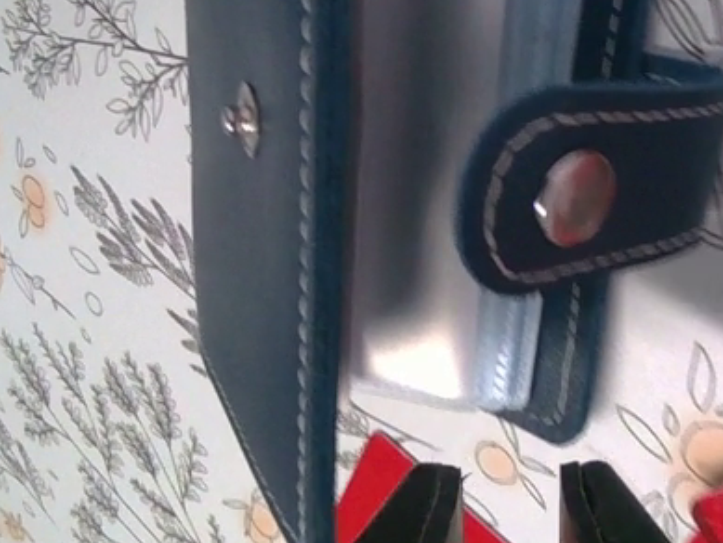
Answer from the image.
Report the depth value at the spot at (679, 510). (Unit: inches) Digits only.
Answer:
4.8
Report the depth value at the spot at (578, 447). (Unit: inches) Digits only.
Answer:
5.2
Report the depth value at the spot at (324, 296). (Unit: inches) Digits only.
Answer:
3.9
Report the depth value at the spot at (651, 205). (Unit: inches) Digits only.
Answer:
3.4
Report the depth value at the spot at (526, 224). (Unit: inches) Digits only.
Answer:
3.1
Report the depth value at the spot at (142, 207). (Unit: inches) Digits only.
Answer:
7.4
